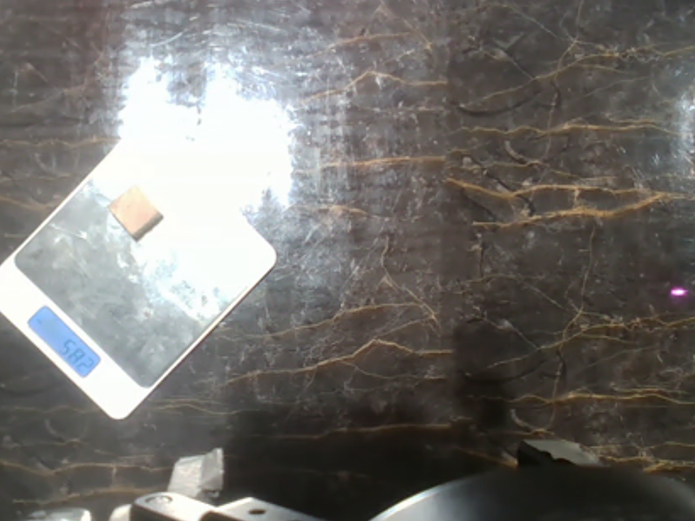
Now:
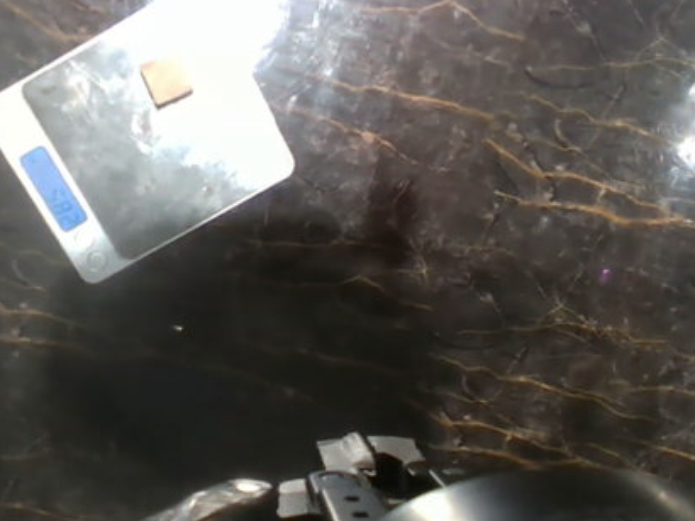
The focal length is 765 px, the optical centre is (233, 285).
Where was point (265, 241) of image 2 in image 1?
[272, 333]
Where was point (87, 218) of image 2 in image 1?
[100, 358]
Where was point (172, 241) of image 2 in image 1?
[184, 357]
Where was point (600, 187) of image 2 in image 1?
[573, 189]
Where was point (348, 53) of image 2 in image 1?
[293, 143]
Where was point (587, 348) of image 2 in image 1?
[624, 346]
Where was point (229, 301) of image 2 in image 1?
[256, 400]
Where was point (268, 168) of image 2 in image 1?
[253, 263]
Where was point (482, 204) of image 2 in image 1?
[465, 238]
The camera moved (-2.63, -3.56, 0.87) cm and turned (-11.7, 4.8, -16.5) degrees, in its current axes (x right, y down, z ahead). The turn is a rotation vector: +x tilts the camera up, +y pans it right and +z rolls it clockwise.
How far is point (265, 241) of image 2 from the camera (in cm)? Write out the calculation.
Same point in image 1: (272, 333)
Lens distortion: small
With the camera's turn undone = (272, 333) rotated by (11.7, -4.8, 16.5) degrees = (216, 178)
Shift in y = 178 - 241 = -63 px
Pixels from centre = 178 - 285 = -107 px
Depth = (focal length * move down - pixels from centre * move ahead) / shift = (765 * (-3.56) - (-107) * 0.87) / (-63) = (-2723.4 - (-93.09)) / (-63) = -2630.31 / (-63) = 41.8 cm
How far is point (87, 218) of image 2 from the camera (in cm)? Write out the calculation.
Same point in image 1: (100, 358)
Lens distortion: small
With the camera's turn undone = (100, 358) rotated by (11.7, -4.8, 16.5) degrees = (39, 152)
Shift in y = 152 - 218 = -66 px
Pixels from centre = 152 - 285 = -133 px
Depth = (focal length * move down - pixels from centre * move ahead) / shift = (765 * (-3.56) - (-133) * 0.87) / (-66) = (-2723.4 - (-115.71)) / (-66) = -2607.69 / (-66) = 39.5 cm
